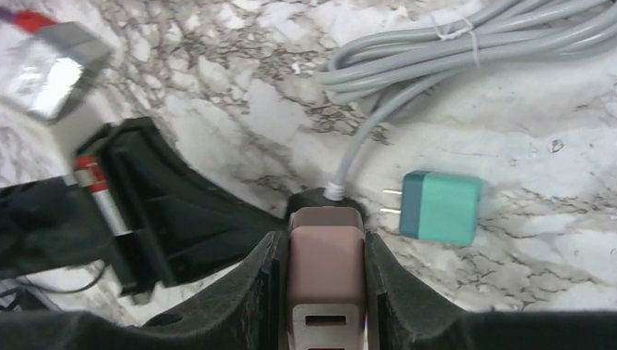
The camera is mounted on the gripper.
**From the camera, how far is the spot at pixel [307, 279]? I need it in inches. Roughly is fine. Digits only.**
5

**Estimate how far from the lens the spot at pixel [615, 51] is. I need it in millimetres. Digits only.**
202

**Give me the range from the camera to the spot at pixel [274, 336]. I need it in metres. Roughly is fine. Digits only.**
0.10

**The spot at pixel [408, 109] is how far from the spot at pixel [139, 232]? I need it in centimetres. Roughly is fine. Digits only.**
18

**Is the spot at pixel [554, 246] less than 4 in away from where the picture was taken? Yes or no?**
no

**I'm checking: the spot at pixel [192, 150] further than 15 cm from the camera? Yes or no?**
yes

